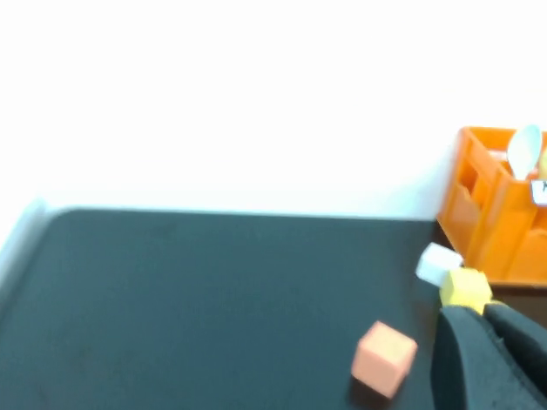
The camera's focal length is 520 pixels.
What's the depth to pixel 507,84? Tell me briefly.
About 23.8 inches from the camera.
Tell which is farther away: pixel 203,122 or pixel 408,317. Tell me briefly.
Pixel 203,122 is the farther one.
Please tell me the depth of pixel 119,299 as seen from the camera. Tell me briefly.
It's 20.0 inches away.
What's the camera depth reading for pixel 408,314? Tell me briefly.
The depth is 20.7 inches.
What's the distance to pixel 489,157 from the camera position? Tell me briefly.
Somewhere near 22.1 inches.
